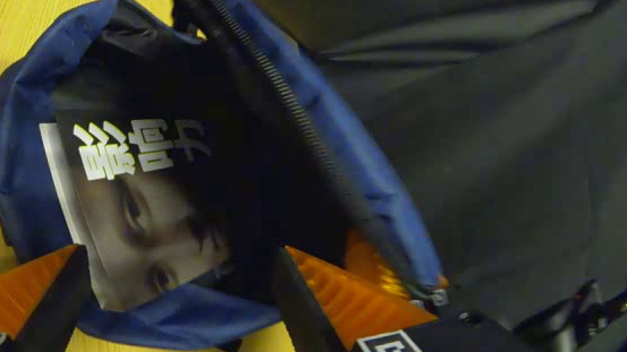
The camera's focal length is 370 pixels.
Q: What is the depth value of the spot at column 14, row 341?
A: 6.0 cm
Q: Is the spot at column 330, row 324 located more distant from the camera compared to the spot at column 9, row 325? Yes or no?
A: yes
Q: If you measured straight from the spot at column 376, row 301 to the spot at column 9, row 325 with a ruler, what would you get?
A: 11.1 cm
Q: Using depth, how far is the spot at column 330, row 324 from the spot at column 365, row 342?
A: 1.9 cm
Q: Estimate how far from the lens the spot at column 73, row 252 is.
A: 11.9 cm
Q: Please tell me the depth of the spot at column 7, row 323 as seen from the camera.
A: 6.6 cm
Q: hey which is further back, the spot at column 376, row 301 or the spot at column 365, row 342
A: the spot at column 376, row 301
